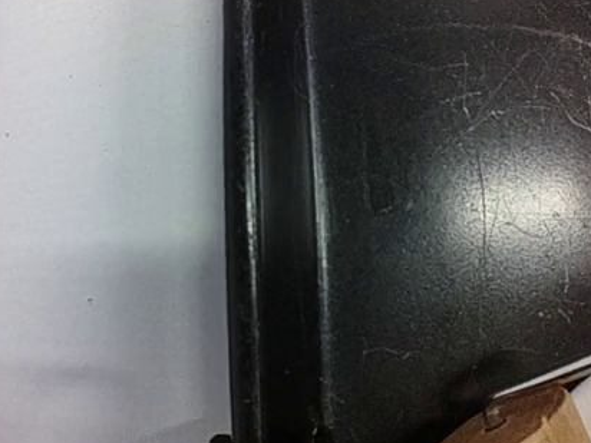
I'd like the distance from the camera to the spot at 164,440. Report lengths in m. 0.110 meters
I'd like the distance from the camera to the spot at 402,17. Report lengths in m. 0.110 meters
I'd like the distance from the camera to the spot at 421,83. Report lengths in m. 0.108 meters
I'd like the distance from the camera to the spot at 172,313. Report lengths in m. 0.113 meters
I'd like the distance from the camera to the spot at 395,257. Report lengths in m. 0.105 meters
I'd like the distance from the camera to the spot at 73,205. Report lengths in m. 0.119 meters
